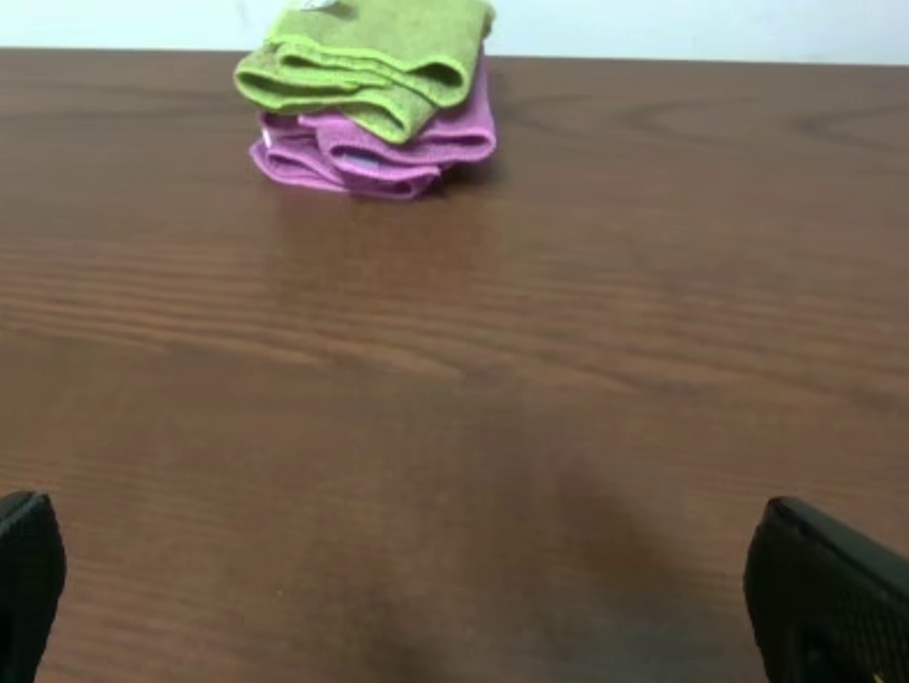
Query: Looking at the image, is the lime-green cloth at (370, 58) situated on the gripper's left or right?
Result: Pretty sure it's left.
Query: Determine the displacement, expressed in the gripper frame, that brings the fingertips to the white tag at (312, 3). A rough figure will do.
Result: 5 cm left, 2 cm up and 38 cm forward in the gripper frame.
Query: What about the purple cloth at (317, 153), within 78 cm of the jaw tips? (yes/no)
Result: yes
